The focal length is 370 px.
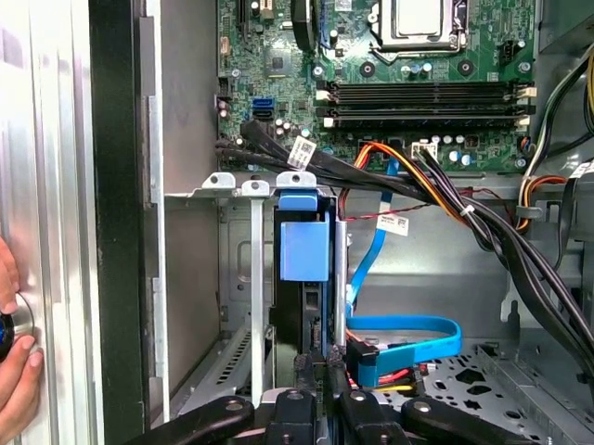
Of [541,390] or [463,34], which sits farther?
[463,34]

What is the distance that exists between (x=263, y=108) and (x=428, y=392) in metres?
0.239

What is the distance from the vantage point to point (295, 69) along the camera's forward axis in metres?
0.291

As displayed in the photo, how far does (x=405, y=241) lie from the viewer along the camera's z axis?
0.313 m

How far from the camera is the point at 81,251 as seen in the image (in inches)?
13.49

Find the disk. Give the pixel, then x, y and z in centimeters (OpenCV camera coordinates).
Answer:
(304, 277), at (0.4, 2.2, 16.2)

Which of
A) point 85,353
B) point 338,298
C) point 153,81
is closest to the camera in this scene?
point 153,81

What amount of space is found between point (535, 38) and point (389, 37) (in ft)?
0.378

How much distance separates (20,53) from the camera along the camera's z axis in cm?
33.0

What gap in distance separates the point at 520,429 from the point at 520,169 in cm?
18.4

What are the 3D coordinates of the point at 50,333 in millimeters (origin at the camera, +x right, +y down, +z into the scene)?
(-237, 102, 352)

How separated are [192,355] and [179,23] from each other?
0.701ft

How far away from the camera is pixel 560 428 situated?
192 mm

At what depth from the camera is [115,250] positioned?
15.1cm

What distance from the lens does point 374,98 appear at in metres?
0.280

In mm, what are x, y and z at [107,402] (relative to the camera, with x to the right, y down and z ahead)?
(-81, 75, 156)

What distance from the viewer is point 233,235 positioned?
321mm

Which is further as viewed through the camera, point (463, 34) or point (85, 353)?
point (85, 353)

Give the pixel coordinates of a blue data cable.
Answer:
(434, 349)
